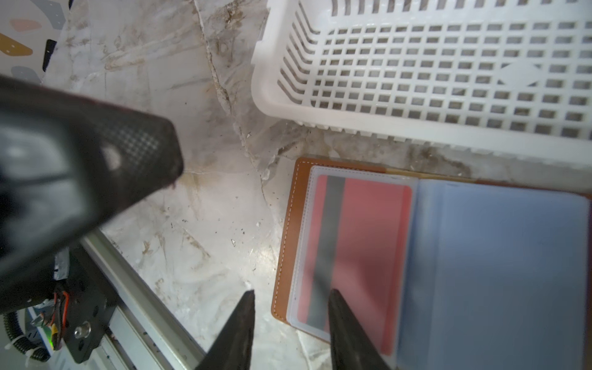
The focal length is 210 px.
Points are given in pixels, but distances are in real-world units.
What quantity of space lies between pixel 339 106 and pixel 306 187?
0.059 m

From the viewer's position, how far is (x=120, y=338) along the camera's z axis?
0.193 m

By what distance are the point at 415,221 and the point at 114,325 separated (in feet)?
0.898

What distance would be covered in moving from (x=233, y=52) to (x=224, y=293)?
19.2 cm

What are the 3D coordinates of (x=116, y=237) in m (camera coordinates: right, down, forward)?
(-0.181, 0.052, 0.214)

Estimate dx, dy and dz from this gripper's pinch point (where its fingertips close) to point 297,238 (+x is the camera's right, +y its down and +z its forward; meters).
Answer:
(0.005, -0.016, 0.044)

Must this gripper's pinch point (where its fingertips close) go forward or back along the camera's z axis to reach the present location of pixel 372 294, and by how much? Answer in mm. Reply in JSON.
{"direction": "forward", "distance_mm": 22}

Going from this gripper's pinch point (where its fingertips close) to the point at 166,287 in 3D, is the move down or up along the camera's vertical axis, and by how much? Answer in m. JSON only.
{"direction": "down", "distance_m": 0.035}

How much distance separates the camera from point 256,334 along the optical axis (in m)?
0.147

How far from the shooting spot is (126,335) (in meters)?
0.190

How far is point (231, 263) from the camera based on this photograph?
0.527ft

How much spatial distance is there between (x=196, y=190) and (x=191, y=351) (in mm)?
121

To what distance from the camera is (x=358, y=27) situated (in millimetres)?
146

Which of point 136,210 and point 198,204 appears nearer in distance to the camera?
point 198,204

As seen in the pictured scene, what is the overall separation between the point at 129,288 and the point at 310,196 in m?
0.198

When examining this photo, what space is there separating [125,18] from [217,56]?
176 mm

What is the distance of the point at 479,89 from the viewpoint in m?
0.116

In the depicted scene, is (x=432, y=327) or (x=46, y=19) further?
(x=46, y=19)

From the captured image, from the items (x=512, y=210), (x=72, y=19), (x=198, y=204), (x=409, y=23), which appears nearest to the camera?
(x=512, y=210)

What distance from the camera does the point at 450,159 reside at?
119 mm

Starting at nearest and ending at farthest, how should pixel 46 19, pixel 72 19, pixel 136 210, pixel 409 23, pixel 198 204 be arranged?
pixel 409 23 < pixel 198 204 < pixel 136 210 < pixel 72 19 < pixel 46 19

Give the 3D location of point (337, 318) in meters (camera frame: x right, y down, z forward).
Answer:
(0.017, 0.046, 0.076)

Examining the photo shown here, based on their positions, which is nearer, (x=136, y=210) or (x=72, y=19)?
(x=136, y=210)

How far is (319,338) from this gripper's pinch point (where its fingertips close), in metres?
0.055

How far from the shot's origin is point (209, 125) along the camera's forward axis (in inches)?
7.36

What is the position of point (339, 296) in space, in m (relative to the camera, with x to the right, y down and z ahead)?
(0.020, 0.045, 0.087)

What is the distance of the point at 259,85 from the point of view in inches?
4.85
